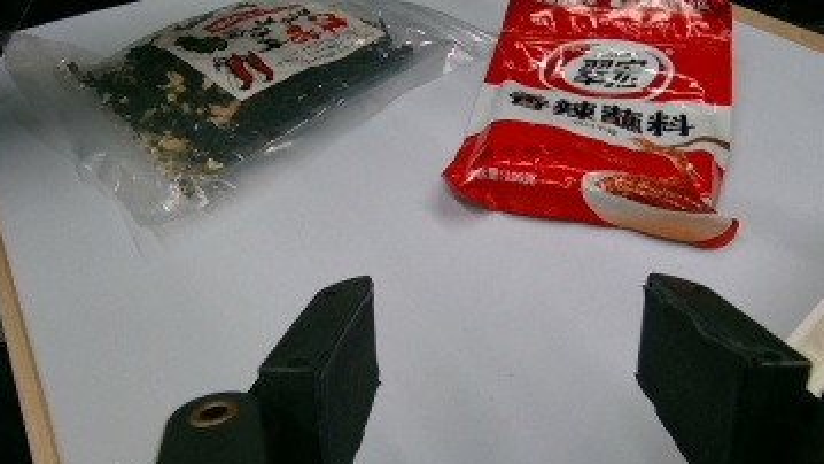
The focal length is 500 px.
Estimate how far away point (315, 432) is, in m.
0.068
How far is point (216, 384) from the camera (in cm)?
20.2
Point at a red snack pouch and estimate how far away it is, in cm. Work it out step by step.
Location: (595, 145)
Opposite edges: (471, 124), (728, 124)
Size in the image = 728 - 471 = 257 px
Physical size ≈ 15.2 cm
Distance from the camera = focal length * physical size / size in the image = 500 * 15.2 / 257 = 29.6 cm
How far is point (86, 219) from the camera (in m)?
0.264
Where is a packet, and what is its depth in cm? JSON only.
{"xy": [216, 93], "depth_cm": 29.6}
